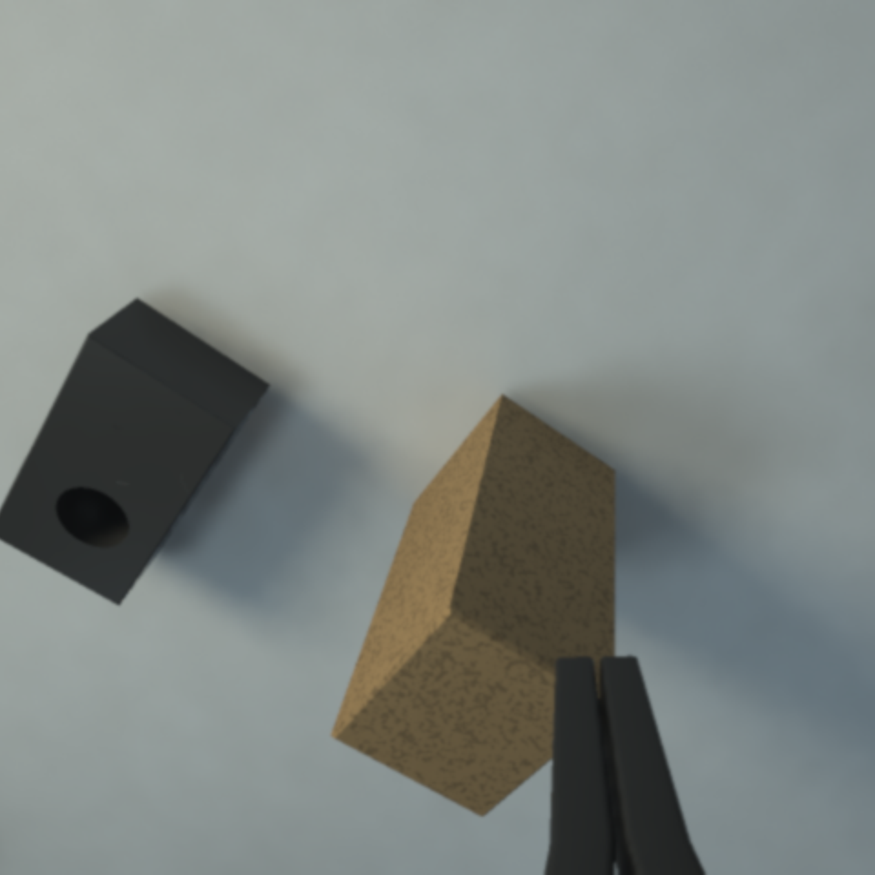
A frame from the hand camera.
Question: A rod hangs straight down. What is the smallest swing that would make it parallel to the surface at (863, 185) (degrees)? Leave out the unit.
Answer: 90

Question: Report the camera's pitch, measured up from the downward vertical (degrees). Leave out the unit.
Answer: 32

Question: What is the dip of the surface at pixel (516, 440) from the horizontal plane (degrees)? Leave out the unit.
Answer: 90

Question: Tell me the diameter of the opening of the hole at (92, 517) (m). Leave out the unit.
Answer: 0.02

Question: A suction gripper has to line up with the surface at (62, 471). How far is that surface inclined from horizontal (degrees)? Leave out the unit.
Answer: 0

